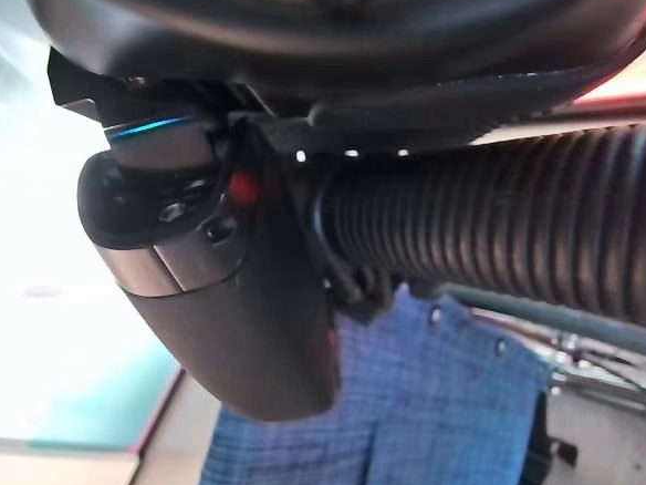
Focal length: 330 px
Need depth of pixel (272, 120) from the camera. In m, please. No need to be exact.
roughly 0.07 meters
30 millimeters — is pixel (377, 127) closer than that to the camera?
no
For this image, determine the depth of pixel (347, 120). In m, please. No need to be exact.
roughly 0.06 meters
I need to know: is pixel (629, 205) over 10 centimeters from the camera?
no
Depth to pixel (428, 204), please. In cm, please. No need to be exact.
roughly 7 centimeters
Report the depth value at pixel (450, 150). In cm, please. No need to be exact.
roughly 7 centimeters
